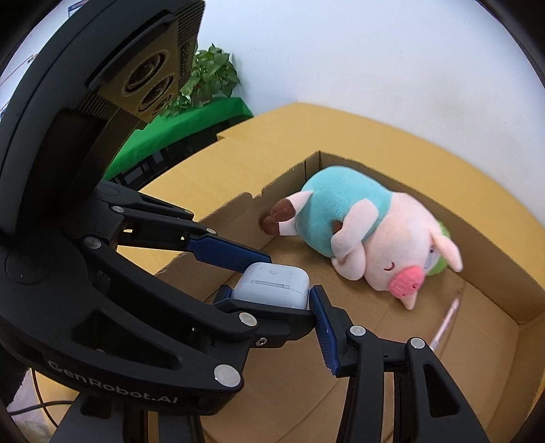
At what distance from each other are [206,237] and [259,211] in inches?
4.56

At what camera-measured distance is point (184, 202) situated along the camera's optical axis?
0.36 metres

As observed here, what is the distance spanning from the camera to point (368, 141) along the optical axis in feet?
1.46

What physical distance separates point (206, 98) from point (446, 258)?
106.7 cm

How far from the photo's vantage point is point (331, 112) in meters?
0.60

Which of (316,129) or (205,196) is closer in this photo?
(205,196)

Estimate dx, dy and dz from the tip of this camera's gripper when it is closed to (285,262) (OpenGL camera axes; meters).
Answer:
(0.018, 0.005, -0.117)

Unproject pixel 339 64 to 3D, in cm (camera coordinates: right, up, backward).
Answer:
(22.4, 54.8, -47.4)

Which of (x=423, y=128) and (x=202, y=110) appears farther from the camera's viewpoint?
(x=202, y=110)

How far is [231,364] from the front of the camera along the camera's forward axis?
51 mm

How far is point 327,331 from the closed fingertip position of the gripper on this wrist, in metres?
0.05

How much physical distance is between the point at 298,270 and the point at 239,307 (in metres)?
0.06

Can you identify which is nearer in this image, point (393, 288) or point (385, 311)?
point (393, 288)

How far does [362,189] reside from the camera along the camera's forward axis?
176mm

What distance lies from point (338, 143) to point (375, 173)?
26.9 cm

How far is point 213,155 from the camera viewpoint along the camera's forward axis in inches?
18.21

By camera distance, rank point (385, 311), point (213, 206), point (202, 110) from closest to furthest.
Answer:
point (385, 311)
point (213, 206)
point (202, 110)

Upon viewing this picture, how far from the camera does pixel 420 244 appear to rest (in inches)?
5.79

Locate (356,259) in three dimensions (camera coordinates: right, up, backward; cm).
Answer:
(8.1, -2.2, -18.1)

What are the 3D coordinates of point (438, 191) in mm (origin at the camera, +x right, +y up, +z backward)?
(338, 89, -309)

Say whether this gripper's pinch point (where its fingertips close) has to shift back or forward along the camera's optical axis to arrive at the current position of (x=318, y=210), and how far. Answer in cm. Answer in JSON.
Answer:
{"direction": "forward", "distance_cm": 6.1}

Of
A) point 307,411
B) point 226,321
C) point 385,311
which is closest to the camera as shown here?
point 226,321

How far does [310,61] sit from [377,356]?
80.8cm

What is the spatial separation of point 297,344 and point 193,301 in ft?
0.53

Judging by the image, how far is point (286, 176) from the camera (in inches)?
9.33

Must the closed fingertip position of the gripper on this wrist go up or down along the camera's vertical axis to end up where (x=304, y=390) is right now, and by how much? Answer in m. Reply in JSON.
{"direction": "down", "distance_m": 0.108}

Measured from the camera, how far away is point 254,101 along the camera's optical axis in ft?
2.77
